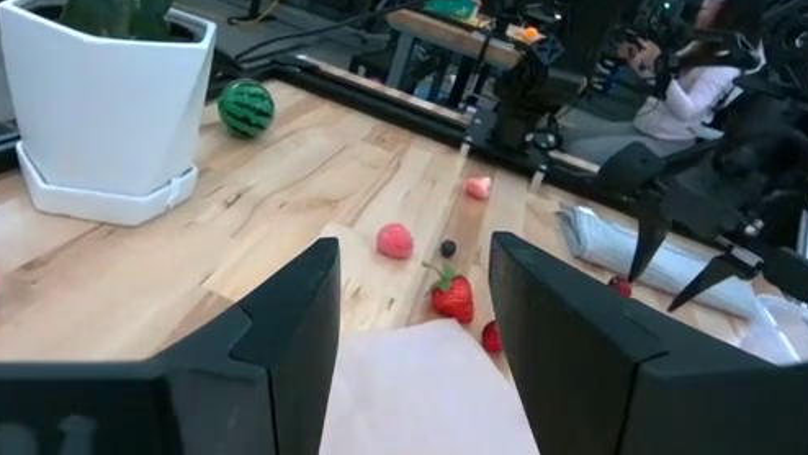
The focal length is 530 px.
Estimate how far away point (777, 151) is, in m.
0.418
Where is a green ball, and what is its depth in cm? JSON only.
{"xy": [247, 103], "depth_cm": 56.8}
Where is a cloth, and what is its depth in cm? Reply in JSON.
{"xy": [599, 241], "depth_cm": 56.7}
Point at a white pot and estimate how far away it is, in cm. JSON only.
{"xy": [108, 94], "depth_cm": 33.9}
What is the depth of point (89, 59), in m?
0.324
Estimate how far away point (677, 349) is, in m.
0.060
